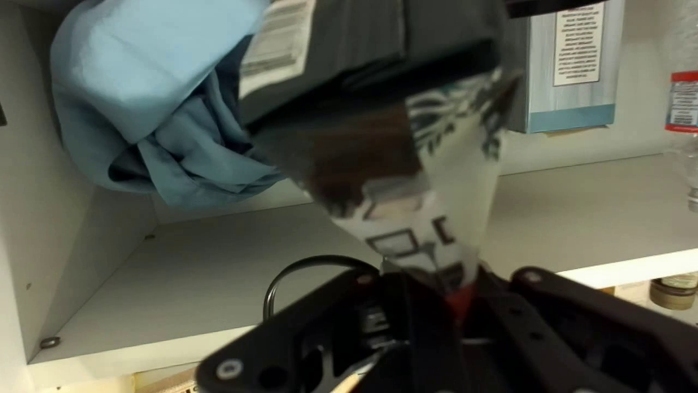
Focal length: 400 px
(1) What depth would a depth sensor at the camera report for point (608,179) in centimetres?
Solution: 46.1 cm
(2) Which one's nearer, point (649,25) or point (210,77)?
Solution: Point (210,77)
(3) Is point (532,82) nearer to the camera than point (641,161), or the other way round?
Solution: Point (532,82)
